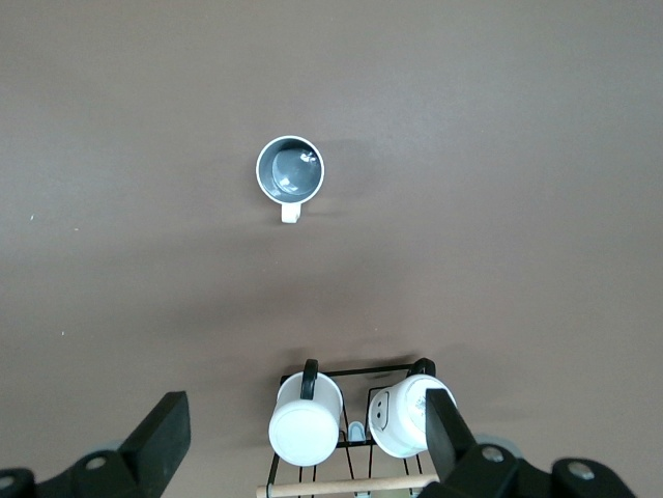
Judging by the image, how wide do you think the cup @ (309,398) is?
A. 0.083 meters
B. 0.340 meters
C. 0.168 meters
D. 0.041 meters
A. 0.083 meters
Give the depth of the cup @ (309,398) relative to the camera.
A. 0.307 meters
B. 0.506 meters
B. 0.506 meters
